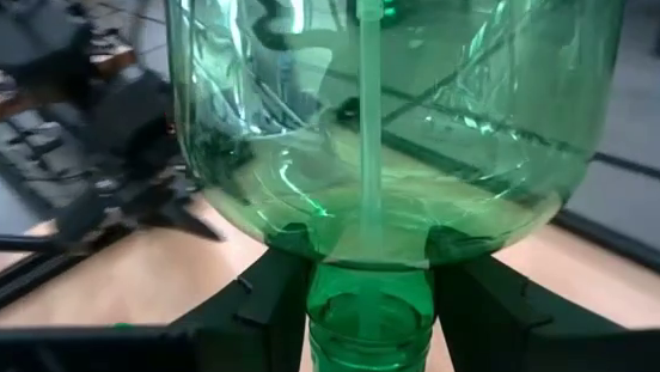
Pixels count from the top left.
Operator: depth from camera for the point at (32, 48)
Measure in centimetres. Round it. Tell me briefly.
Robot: The point at (32, 48) is at a depth of 27 cm.
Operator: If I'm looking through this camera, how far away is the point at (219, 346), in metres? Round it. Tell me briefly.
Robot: The camera is separated from the point at (219, 346) by 0.04 m.
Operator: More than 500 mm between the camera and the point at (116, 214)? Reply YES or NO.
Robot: NO
